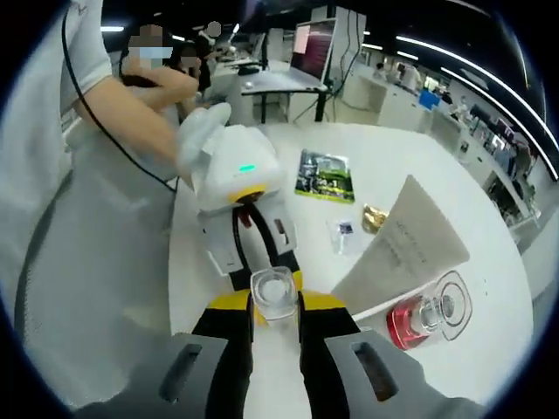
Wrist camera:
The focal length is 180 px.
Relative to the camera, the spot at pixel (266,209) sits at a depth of 18.1 cm.
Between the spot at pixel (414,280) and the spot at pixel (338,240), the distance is 19.2 cm.
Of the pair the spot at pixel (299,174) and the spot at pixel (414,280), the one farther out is the spot at pixel (299,174).
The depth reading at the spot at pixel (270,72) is 60.5 cm.
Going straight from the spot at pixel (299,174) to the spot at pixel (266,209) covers 21.9 cm.
